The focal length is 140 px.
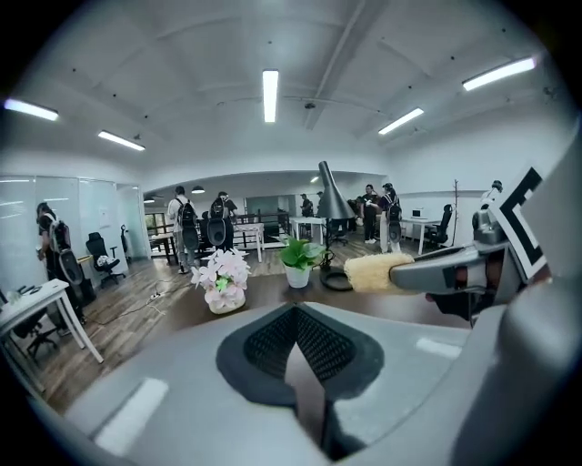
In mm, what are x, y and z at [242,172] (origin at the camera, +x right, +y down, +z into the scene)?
(-1289, -1600, 3206)

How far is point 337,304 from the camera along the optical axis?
1.295 feet

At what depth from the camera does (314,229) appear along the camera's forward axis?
14.199 feet

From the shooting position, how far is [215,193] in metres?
3.79

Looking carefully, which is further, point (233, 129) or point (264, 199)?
point (264, 199)

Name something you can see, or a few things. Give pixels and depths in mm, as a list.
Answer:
- scrubber [378, 270]: 156 mm

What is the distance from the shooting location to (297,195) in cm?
429.5

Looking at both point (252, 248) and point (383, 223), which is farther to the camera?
point (252, 248)

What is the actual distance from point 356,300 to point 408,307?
0.550 ft

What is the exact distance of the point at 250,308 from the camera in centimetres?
40.2

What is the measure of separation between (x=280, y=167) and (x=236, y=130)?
1470 millimetres

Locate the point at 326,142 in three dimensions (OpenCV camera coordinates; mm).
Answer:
(916, -2577, 3333)

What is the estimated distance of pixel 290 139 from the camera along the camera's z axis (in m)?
3.16

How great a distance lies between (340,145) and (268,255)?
143.56 inches

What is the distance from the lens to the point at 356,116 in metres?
2.65

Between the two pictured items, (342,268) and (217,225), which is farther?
(217,225)

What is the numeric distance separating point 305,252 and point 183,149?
4321 mm

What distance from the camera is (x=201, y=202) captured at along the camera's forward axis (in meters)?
3.76
